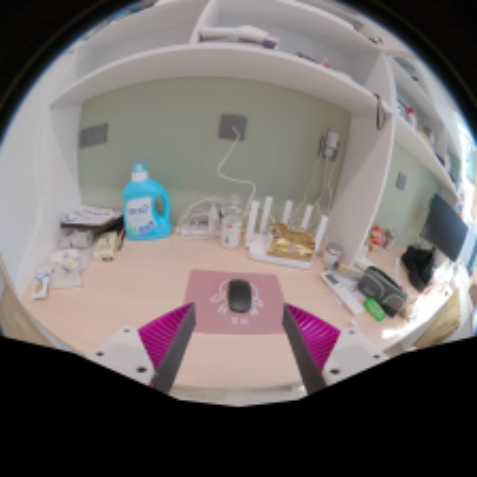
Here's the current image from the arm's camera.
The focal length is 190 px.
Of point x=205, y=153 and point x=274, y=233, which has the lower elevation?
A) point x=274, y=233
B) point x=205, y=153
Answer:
A) point x=274, y=233
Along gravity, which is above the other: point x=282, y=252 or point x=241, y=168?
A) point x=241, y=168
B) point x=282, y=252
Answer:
A) point x=241, y=168
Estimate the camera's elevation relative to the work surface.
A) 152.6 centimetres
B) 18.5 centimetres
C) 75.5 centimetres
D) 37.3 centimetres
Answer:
D) 37.3 centimetres
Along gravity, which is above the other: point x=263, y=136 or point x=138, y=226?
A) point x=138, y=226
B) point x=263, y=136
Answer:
B) point x=263, y=136
